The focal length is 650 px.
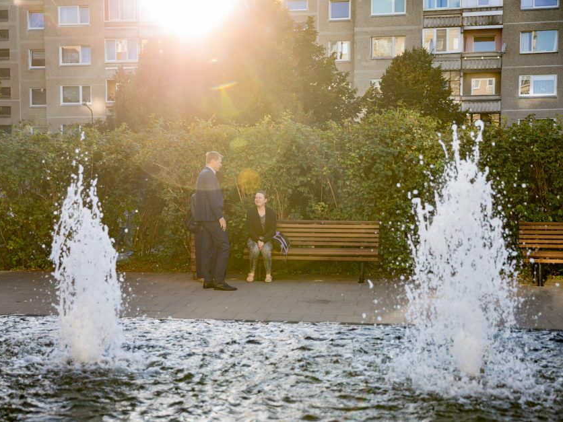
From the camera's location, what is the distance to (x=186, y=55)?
33.8 m

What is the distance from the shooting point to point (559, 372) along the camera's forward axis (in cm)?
522

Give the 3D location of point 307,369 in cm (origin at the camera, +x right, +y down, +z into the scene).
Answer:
(21, 129, 528)

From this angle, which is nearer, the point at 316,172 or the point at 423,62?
the point at 316,172

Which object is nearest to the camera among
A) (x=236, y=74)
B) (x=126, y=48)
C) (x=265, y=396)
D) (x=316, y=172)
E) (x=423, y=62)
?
(x=265, y=396)

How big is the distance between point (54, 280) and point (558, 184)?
348 inches

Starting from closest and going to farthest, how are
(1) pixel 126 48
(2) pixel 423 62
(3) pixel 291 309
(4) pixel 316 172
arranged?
1. (3) pixel 291 309
2. (4) pixel 316 172
3. (2) pixel 423 62
4. (1) pixel 126 48

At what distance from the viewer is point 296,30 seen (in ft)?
119

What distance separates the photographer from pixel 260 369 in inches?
207

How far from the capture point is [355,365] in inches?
213

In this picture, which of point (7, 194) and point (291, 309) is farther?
point (7, 194)

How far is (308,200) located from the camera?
1189cm

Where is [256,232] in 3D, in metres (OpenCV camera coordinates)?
(-0.43, 0.37, 10.95)

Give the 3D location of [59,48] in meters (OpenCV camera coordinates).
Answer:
(-19.91, -14.56, 57.66)

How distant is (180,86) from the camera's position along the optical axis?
3354 centimetres

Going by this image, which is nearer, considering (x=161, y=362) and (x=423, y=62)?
(x=161, y=362)

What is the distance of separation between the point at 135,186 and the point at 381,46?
42.2m

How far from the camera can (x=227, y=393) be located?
4.67 meters

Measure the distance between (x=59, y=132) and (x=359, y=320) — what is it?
8.04 m

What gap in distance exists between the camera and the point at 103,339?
5.89 meters

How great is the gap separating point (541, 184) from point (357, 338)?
621cm

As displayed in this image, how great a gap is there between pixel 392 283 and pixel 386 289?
2.08 ft

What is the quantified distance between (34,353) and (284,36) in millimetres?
30543
